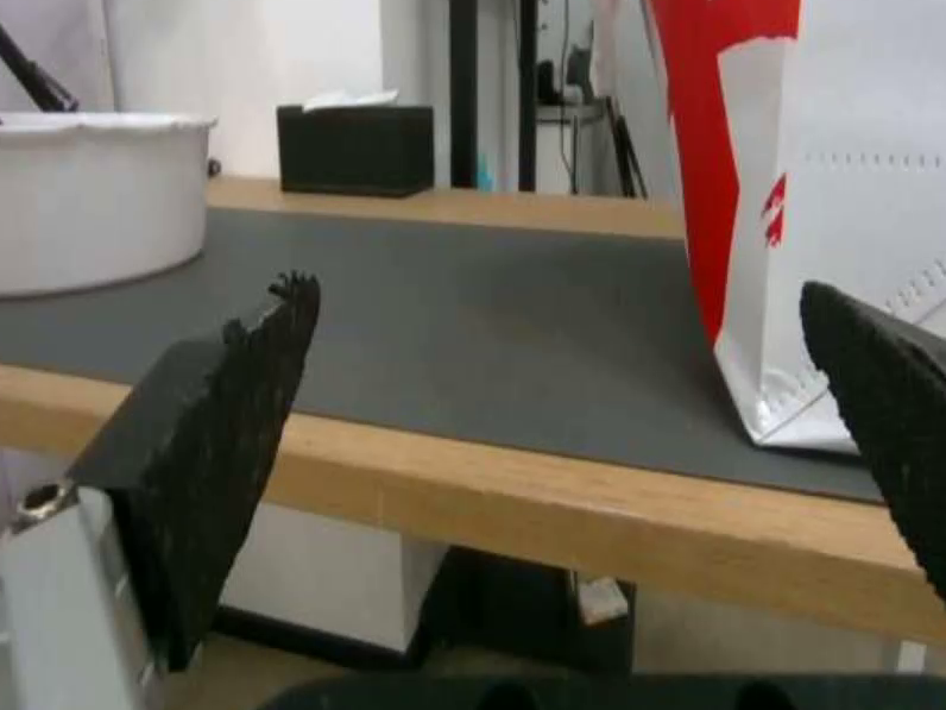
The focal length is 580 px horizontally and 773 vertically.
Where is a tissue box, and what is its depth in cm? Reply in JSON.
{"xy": [336, 149], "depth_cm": 83.4}
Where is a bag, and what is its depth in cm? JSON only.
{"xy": [868, 32], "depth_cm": 23.3}
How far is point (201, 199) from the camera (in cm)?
51.4
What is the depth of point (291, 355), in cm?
11.1
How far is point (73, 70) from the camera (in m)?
1.029
